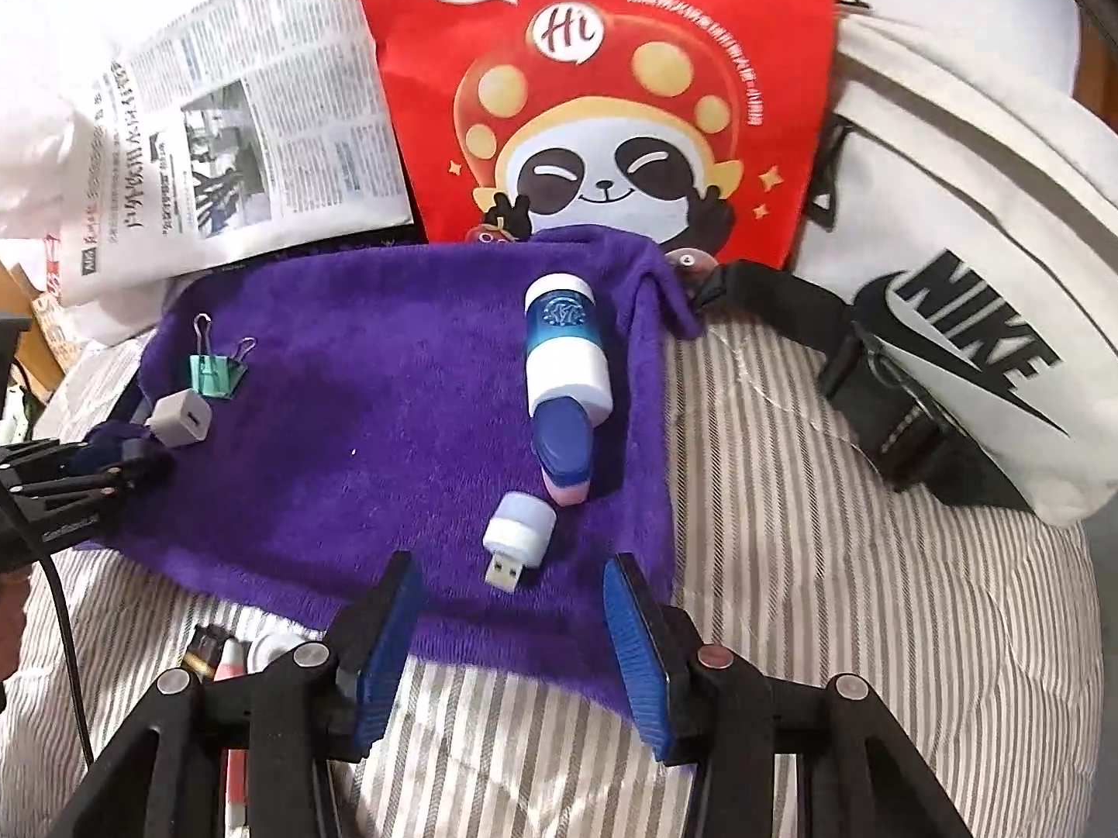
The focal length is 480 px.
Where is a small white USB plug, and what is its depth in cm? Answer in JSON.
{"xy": [515, 532], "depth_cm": 16.9}
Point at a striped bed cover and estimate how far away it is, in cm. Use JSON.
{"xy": [775, 536], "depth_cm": 18.0}
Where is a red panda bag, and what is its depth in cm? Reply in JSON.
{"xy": [597, 86], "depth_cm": 18.0}
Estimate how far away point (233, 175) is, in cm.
24.0
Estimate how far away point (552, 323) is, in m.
0.210
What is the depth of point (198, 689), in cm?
6.1
